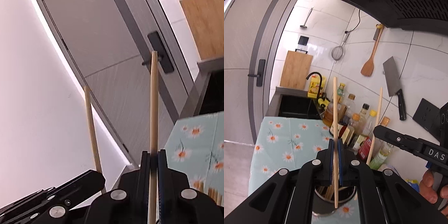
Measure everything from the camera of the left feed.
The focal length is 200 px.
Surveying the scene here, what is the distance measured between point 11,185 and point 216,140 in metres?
1.33

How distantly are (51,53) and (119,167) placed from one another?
127.0 cm

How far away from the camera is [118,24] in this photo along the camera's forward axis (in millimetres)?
1191

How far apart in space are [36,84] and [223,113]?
1.32 meters

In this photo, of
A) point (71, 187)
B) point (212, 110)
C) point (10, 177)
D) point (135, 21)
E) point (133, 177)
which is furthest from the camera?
point (10, 177)

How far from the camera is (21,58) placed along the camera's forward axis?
136.4cm

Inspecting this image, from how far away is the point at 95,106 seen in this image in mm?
1750

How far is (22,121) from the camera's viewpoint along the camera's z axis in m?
1.34

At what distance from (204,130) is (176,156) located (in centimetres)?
13.4

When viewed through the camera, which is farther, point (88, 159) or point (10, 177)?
point (88, 159)

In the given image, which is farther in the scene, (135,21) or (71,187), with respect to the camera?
(135,21)

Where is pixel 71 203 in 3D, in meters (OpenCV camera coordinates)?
(-0.036, 0.073, 0.145)

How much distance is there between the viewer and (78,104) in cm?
170.5

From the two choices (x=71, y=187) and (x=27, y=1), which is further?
(x=27, y=1)

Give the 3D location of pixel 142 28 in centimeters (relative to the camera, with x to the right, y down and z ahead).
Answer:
(17.3, -51.5, 111.9)

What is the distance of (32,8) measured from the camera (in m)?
1.42

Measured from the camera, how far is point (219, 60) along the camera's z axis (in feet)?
3.06

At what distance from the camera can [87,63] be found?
1.53 meters

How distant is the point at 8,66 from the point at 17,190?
2.904 feet

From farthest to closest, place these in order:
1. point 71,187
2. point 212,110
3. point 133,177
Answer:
point 212,110 > point 71,187 > point 133,177

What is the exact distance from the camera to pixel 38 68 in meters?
1.47

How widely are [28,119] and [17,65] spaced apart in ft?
1.36

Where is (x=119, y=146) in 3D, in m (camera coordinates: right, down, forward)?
(0.072, 0.338, 1.922)
